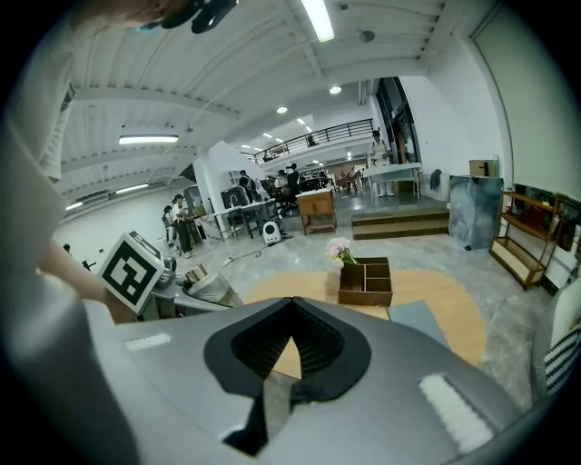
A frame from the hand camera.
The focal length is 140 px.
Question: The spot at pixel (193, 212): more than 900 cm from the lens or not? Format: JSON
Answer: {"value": false}

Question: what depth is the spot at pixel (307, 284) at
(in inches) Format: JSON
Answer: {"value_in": 24.2}

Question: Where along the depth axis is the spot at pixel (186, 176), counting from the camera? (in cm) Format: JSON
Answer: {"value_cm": 424.1}

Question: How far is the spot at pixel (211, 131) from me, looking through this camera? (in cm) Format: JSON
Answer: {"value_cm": 241.9}

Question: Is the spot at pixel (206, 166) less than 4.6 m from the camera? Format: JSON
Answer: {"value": true}

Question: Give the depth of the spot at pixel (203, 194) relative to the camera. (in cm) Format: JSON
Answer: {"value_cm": 372.5}

